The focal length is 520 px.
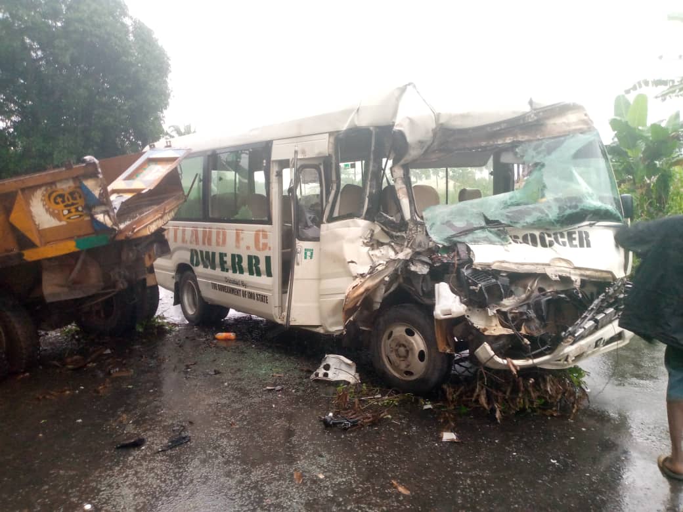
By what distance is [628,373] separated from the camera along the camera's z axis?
5.41 metres

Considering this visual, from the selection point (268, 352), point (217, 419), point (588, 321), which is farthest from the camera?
point (268, 352)

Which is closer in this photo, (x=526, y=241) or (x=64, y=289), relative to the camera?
(x=526, y=241)

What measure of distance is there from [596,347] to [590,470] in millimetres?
969

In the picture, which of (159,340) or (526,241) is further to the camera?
(159,340)

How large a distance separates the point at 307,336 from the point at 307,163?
103 inches

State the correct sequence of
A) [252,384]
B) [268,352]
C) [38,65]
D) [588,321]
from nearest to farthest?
[588,321] → [252,384] → [268,352] → [38,65]

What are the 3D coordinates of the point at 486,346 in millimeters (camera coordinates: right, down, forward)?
(1034, 645, 3684)

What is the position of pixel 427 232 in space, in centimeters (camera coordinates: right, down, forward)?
(75, -21, 453)

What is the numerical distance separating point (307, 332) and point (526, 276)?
3913 millimetres

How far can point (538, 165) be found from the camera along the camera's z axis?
4.63 metres

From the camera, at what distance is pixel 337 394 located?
4.75 metres

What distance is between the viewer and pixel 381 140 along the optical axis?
16.5ft

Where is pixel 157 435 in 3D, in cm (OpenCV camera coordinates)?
(-145, 142, 408)

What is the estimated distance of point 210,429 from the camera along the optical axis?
418cm

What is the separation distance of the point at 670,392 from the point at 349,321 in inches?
100

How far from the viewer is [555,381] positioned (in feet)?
14.4

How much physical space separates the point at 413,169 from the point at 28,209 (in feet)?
12.5

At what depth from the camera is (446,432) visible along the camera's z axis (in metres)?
3.99

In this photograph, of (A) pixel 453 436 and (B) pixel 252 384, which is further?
(B) pixel 252 384

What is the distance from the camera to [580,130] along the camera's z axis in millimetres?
4684

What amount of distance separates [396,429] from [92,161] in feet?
12.9

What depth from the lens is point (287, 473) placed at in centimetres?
349
